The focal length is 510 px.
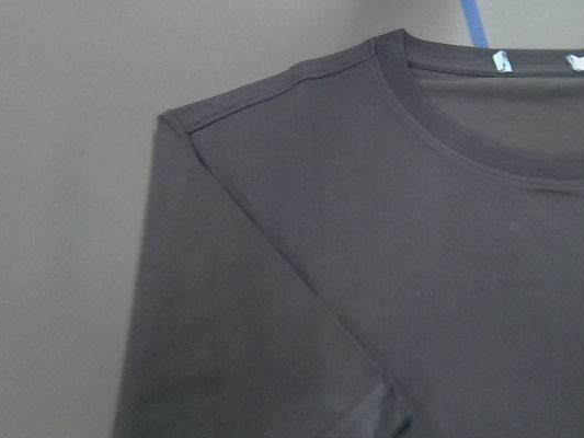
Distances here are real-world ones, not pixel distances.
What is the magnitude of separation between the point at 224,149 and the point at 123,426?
0.15 meters

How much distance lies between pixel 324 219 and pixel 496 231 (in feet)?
0.31

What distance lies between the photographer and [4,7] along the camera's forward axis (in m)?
0.33

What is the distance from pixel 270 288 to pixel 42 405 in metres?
0.12

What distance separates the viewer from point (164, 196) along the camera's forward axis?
0.913ft

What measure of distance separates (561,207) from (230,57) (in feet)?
0.70

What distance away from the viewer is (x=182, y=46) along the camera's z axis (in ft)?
1.06

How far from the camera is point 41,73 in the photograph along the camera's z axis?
312mm

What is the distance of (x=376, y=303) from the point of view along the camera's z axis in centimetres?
25.5

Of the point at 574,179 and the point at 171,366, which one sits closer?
the point at 171,366

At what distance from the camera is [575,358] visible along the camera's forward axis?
24.6 cm

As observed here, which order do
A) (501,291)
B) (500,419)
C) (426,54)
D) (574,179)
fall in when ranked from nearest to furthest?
(500,419), (501,291), (574,179), (426,54)

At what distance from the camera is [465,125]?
0.30 metres

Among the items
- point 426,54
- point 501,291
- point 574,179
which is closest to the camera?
point 501,291

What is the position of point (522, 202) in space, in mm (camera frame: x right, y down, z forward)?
(128, -9, 282)

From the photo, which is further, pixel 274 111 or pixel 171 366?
pixel 274 111

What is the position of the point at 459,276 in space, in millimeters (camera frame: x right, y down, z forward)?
(87, 30, 262)

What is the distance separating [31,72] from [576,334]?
0.34 metres

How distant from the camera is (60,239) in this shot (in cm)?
26.7

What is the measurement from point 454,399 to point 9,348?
211mm

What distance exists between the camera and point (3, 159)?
0.29m

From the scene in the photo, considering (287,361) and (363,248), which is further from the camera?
(363,248)

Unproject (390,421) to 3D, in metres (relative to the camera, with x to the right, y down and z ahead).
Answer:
(0.045, 0.092, 0.232)
